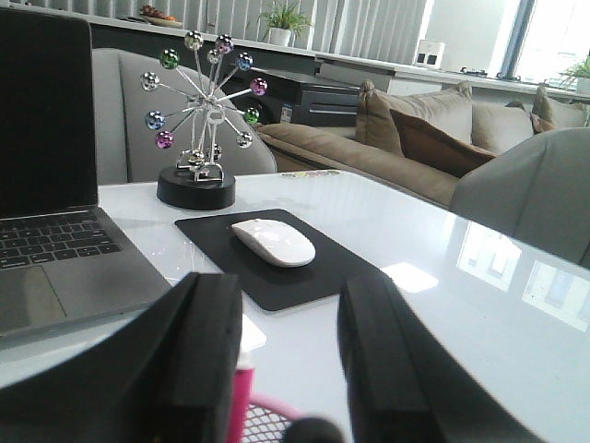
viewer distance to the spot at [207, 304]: 4 in.
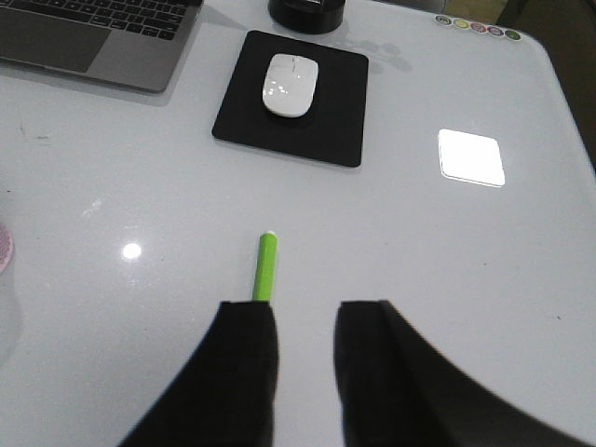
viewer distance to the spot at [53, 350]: 13 in.
